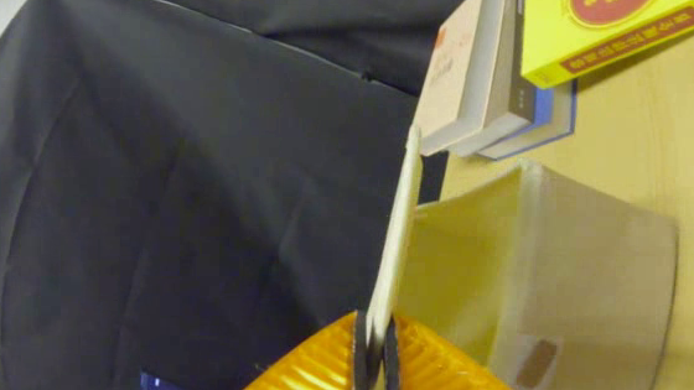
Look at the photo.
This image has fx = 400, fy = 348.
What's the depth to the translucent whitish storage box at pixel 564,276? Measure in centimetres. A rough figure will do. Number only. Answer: 18
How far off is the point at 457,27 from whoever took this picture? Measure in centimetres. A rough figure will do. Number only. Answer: 57
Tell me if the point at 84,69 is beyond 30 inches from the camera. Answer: yes
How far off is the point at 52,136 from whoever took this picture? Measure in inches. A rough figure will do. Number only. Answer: 36
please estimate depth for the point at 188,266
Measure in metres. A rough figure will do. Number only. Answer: 0.96
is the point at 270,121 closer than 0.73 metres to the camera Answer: no
